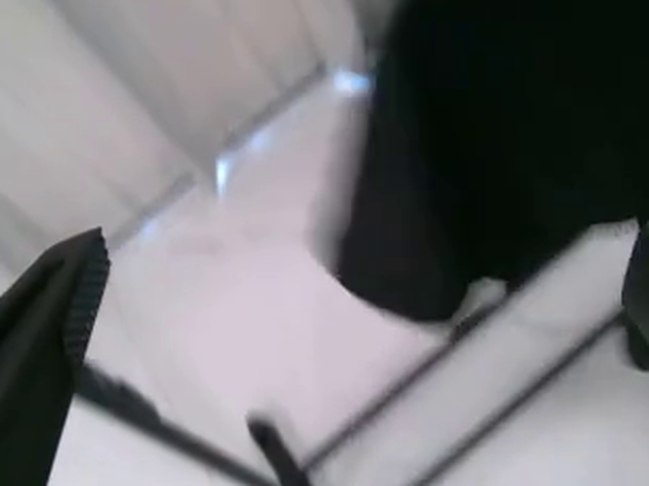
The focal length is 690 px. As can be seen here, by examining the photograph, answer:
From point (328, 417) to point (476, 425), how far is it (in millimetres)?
241

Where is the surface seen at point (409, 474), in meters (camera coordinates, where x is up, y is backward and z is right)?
(-0.351, -1.025, 0.127)

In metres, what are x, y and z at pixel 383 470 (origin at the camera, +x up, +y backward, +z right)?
(-0.350, -1.042, 0.090)

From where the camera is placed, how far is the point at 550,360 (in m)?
1.04

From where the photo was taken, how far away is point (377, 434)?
3.534ft

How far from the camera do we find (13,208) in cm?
135.4

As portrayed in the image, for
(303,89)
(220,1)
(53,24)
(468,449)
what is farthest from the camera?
(303,89)

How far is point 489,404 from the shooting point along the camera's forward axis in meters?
1.04

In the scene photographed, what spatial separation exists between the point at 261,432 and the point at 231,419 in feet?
0.29

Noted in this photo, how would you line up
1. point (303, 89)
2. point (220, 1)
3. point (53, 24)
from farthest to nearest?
1. point (303, 89)
2. point (220, 1)
3. point (53, 24)

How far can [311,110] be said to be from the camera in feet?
5.00

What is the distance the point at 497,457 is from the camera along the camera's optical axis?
3.256 ft

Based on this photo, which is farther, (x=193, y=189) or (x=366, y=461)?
(x=193, y=189)

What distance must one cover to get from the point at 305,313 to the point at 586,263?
485 millimetres

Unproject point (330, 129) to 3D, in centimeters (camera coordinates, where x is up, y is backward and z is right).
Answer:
(23.8, -147.5, 1.3)

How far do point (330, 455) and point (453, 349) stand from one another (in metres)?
0.26

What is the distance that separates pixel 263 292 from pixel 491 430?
1.640 ft

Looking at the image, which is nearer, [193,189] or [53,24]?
[53,24]

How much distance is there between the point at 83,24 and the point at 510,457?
1010mm

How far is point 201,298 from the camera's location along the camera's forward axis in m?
1.35

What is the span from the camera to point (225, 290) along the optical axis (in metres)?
1.34

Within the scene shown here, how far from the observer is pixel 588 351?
3.372 ft

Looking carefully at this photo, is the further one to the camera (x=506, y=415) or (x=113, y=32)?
(x=113, y=32)
